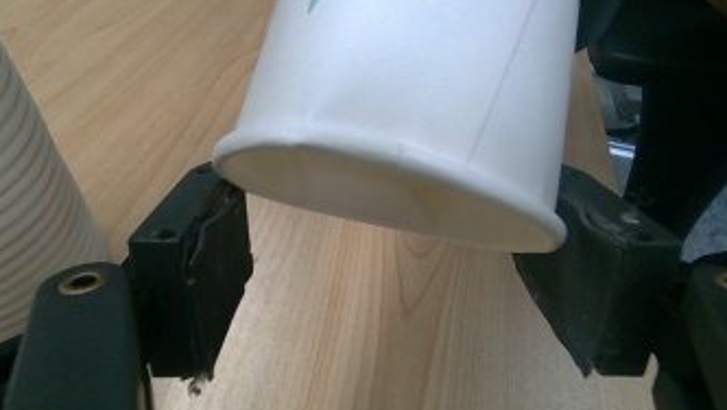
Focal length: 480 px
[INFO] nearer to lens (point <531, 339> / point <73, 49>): Point <531, 339>
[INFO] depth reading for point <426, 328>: 0.19 meters
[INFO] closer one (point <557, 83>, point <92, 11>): Point <557, 83>
